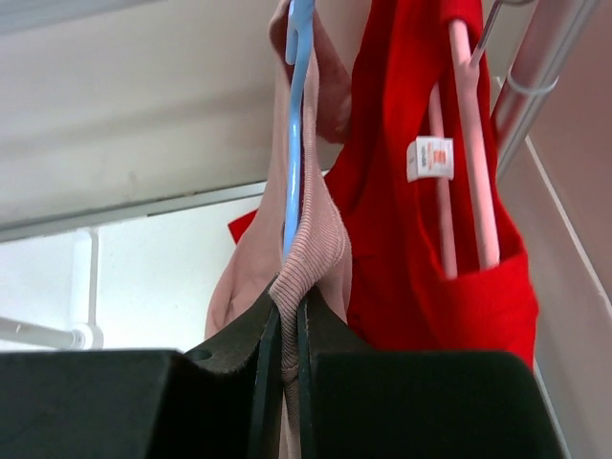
<question>How far back from the lens is the spot at (429, 233) (millimeters)? Leave out the unit.</question>
<answer>214</answer>
<question>Estimate the distance from the camera to the bright red cloth garment at (421, 249). (Unit: millimeters) Leave out the unit.</question>
<answer>211</answer>
<question>Is the spot at (221, 223) more distant from the camera than 300 millimeters? (yes/no)</question>
<answer>Yes.</answer>
<question>How far away does the spot at (519, 308) sit from the point where this was shot (millimeters)? Leave out the unit.</question>
<answer>145</answer>
